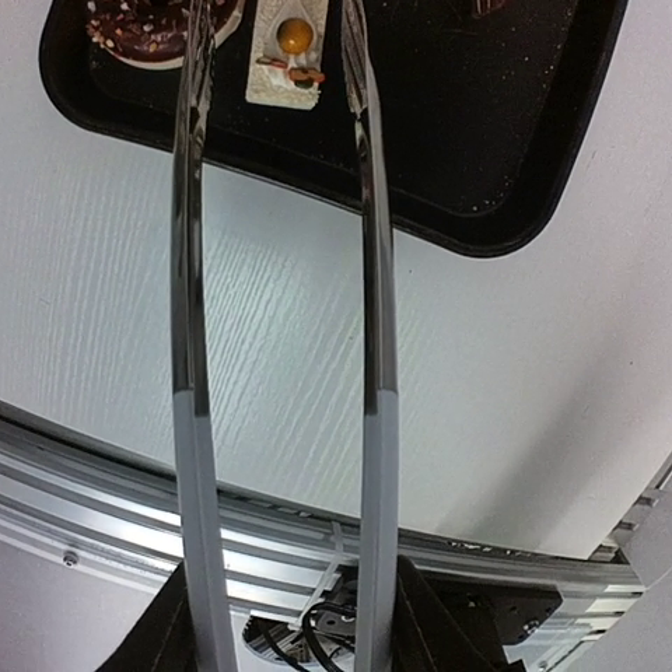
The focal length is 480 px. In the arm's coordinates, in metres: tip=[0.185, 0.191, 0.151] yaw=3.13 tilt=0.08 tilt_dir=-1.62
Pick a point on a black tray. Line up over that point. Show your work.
Black tray: at (490, 97)
Going straight down, the gripper lands at: (292, 325)
Offset right in the picture ≈ 0.096 m
Offset up in the picture ≈ 0.114 m
Picture right, in the arm's axes = (cos(yaw), sin(yaw)) = (cos(3.13), sin(3.13)) = (-1.000, 0.012)
Picture up, in the arm's axes = (-sin(yaw), cos(yaw)) = (-0.012, -1.000)
Move = offset right × picture right + offset up × picture up = 0.096 × (-1.000, 0.012) + 0.114 × (-0.012, -1.000) = (-0.097, -0.113) m
New position = tip + move = (0.185, 0.191) + (-0.097, -0.113) = (0.088, 0.078) m
Length of the move = √((-0.097)² + (-0.113)²) = 0.149 m
Lined up before the move (within 0.02 m)? 0.149 ≥ 0.02, so no
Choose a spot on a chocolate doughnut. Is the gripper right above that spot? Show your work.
Chocolate doughnut: at (142, 31)
Going straight down, the gripper lands at: (292, 325)
Offset right in the picture ≈ -0.058 m
Offset up in the picture ≈ 0.138 m
Picture right, in the arm's axes = (cos(yaw), sin(yaw)) = (cos(3.13), sin(3.13)) = (-1.000, 0.012)
Picture up, in the arm's axes = (-sin(yaw), cos(yaw)) = (-0.012, -1.000)
Move = offset right × picture right + offset up × picture up = -0.058 × (-1.000, 0.012) + 0.138 × (-0.012, -1.000) = (0.056, -0.139) m
New position = tip + move = (0.185, 0.191) + (0.056, -0.139) = (0.241, 0.052) m
Length of the move = √(0.056² + (-0.139)²) = 0.150 m
Lined up (within 0.02 m)? 0.150 ≥ 0.02, so no
